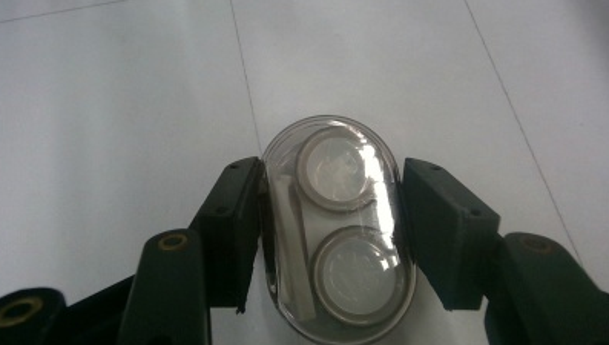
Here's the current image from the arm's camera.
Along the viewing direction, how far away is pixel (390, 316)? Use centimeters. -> 7.6 centimeters.
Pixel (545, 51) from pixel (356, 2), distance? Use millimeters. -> 75 millimeters.
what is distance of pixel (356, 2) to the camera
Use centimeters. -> 13.3 centimeters.
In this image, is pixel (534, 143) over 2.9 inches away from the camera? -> Yes.
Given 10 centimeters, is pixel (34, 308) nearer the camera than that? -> Yes.
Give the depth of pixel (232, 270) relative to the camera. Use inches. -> 2.8 inches.
